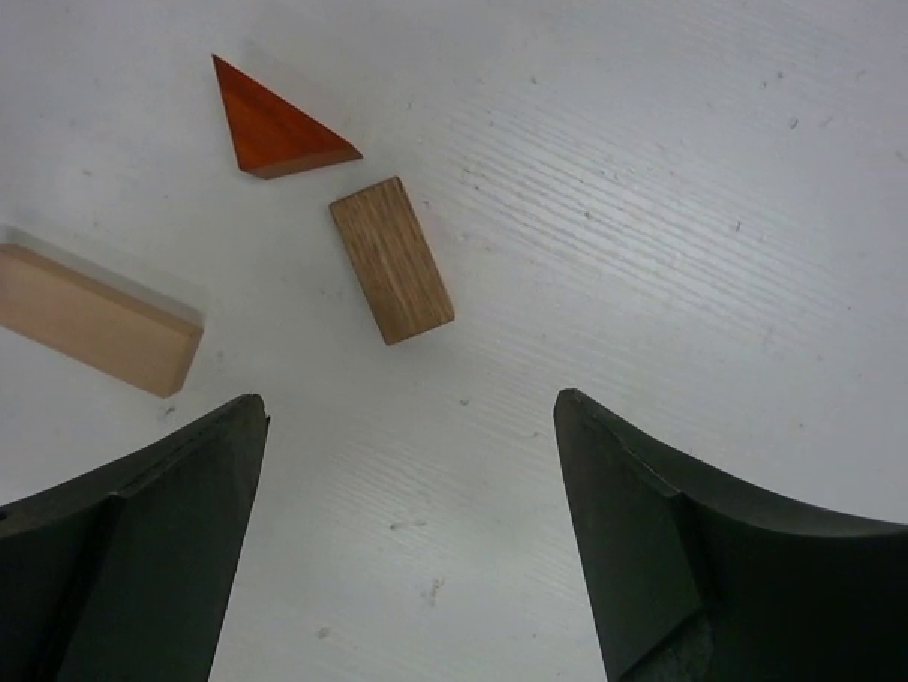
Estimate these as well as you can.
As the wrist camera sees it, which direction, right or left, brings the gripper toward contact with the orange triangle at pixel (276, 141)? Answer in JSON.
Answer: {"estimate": "left"}
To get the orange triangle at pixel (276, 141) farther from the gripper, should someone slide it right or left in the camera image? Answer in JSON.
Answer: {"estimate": "left"}
